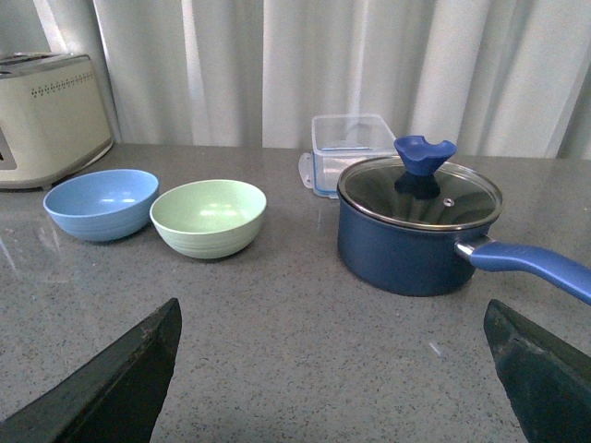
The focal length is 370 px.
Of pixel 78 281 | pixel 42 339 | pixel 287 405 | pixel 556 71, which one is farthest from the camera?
pixel 556 71

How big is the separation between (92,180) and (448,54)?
0.62 m

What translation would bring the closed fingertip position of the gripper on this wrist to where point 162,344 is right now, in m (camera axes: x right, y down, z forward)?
(-0.039, 0.005, -0.014)

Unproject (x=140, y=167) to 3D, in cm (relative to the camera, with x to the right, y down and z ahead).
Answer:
(-28.9, -10.9, 68.2)

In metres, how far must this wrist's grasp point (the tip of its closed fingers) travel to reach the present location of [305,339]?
0.25

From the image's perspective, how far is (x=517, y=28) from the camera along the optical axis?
63.9cm

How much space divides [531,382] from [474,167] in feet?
2.23

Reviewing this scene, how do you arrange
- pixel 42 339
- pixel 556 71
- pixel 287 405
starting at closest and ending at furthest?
pixel 287 405 → pixel 42 339 → pixel 556 71

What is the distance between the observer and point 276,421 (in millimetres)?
268

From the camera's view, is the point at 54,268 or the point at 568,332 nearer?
the point at 568,332

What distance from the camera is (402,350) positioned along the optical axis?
1.058ft

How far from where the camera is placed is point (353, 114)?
0.72m

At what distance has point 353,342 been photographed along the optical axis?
330mm

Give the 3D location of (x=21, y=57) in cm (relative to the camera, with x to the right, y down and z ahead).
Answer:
(-47.8, -29.4, 63.5)

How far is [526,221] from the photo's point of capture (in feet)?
1.70

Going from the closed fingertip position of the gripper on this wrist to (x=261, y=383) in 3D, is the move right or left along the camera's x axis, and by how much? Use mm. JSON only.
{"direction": "left", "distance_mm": 35}

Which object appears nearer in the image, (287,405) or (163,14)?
(287,405)

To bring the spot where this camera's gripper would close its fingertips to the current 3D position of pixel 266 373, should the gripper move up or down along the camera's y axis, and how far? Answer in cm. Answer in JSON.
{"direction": "down", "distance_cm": 9.9}

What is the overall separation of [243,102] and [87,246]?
0.43 m

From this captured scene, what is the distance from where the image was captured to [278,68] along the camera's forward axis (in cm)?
68.8

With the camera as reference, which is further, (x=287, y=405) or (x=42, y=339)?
(x=42, y=339)

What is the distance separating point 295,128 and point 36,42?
0.54m

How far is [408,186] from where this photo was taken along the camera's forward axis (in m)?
0.39

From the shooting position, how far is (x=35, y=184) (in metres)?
0.58

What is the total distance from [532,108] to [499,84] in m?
0.08

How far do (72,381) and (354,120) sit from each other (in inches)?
28.37

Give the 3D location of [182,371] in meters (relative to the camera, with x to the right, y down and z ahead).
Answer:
(-0.095, 0.121, 0.304)
